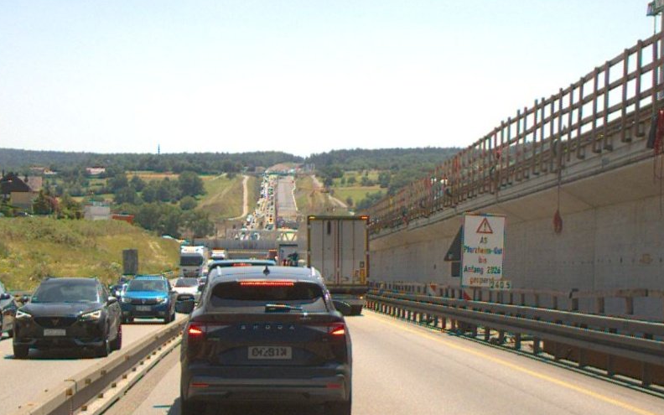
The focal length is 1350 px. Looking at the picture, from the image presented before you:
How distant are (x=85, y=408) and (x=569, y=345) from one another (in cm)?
1651

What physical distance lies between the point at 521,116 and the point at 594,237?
6253 mm

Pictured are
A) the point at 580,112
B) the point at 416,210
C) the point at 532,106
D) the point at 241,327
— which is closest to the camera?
the point at 241,327

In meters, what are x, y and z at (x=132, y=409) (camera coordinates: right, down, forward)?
(-2.31, 2.22, 15.47)

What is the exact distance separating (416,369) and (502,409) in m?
6.61

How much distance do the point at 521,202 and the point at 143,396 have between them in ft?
94.8

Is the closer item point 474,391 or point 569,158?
point 474,391

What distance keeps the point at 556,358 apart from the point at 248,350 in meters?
13.3

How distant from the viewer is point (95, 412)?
13.9 m

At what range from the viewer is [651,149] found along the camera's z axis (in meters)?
29.2

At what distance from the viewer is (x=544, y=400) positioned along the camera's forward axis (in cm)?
1674

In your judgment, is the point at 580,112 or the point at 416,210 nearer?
the point at 580,112

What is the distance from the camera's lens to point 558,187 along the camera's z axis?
3799 centimetres

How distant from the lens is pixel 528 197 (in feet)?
140

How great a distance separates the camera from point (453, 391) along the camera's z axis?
18.1 meters

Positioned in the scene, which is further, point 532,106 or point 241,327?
point 532,106

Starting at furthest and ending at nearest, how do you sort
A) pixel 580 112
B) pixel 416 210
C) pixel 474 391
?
pixel 416 210 → pixel 580 112 → pixel 474 391

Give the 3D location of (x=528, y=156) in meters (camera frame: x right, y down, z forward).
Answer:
(6.07, -1.49, 42.38)

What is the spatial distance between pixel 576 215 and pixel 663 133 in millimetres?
12818

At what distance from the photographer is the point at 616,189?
3434cm

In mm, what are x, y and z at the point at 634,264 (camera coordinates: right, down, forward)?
(7495, 1355, 33975)

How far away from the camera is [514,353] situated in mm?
27062

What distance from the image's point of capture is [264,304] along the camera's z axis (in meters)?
13.4
